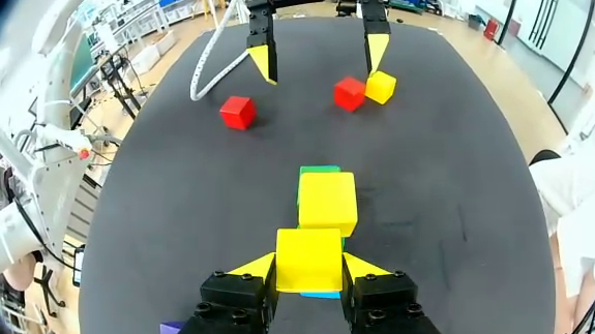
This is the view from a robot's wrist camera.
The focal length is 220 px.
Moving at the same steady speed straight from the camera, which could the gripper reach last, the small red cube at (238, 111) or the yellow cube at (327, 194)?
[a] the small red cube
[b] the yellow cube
[a] the small red cube
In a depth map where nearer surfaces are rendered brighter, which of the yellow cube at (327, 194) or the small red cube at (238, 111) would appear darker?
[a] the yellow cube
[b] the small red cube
[b] the small red cube
